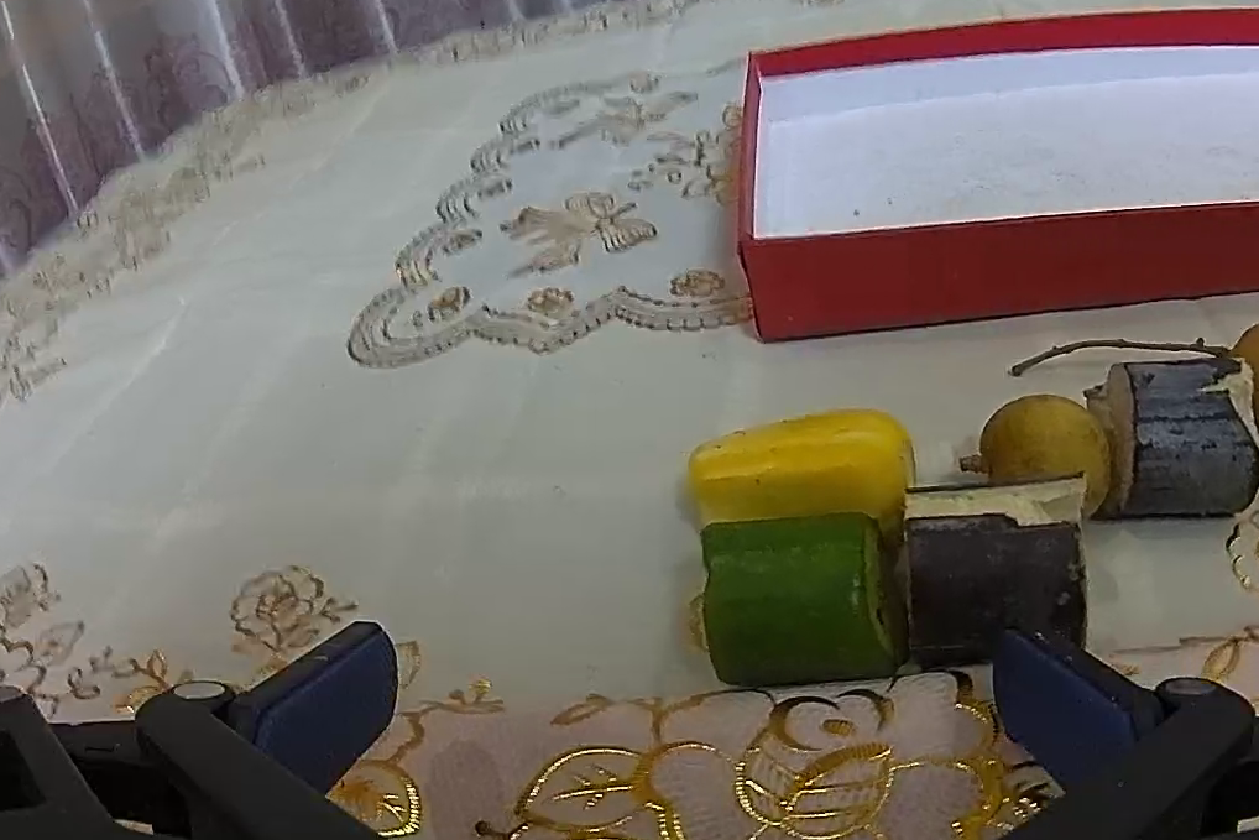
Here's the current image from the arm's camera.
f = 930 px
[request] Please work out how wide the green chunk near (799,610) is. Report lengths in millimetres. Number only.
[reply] 34
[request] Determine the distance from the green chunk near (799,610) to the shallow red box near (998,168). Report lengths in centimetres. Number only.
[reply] 23.6
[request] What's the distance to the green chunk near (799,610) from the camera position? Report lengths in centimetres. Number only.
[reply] 16.3
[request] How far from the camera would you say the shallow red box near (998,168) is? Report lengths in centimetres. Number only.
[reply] 33.5
